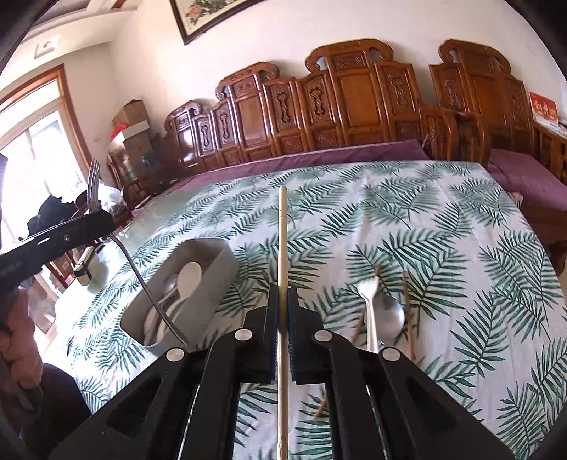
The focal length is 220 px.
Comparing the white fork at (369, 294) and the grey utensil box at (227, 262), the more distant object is the grey utensil box.
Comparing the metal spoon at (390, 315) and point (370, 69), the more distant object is point (370, 69).
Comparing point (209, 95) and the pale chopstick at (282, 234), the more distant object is point (209, 95).
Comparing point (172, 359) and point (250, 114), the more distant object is point (250, 114).
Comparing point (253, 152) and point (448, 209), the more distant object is point (253, 152).
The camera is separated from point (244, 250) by 15.6 inches.
